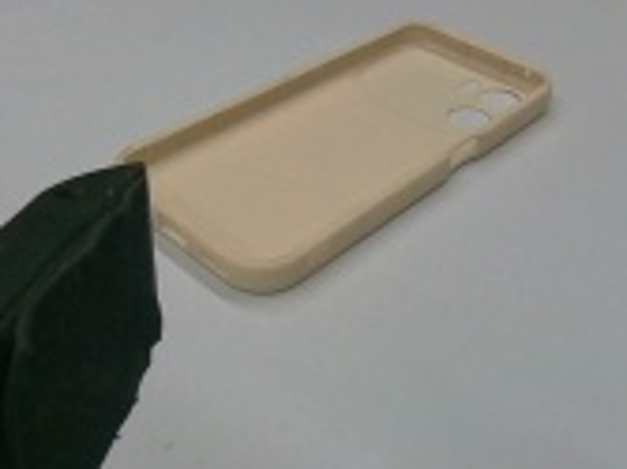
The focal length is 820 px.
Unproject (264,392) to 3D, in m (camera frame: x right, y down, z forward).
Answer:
(-0.012, 0.040, 0.218)

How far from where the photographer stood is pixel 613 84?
345mm

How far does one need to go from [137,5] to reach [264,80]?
0.09m

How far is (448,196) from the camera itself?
282 millimetres

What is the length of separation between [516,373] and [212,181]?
12.3cm

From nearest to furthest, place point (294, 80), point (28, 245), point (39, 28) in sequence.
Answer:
point (28, 245), point (294, 80), point (39, 28)

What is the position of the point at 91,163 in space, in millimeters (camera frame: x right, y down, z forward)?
(-76, -25, 293)

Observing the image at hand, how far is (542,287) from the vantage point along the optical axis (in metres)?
0.25

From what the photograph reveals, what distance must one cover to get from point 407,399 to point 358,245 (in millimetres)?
61

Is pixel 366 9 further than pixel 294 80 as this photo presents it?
Yes

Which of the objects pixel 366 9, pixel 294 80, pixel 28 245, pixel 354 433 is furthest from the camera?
pixel 366 9

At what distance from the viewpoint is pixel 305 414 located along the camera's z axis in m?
0.21

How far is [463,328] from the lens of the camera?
0.23 meters

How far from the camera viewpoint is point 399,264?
0.26 m

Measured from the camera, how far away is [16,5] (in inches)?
15.12

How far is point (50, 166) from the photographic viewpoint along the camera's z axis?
291mm

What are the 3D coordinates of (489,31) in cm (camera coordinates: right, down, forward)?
(8.5, -9.8, 38.1)

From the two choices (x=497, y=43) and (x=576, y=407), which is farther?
(x=497, y=43)

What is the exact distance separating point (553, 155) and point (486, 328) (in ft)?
0.32

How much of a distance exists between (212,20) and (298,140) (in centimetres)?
10.7

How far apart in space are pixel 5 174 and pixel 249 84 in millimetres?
101

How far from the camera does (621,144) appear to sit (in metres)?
0.31

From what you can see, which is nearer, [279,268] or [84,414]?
[84,414]
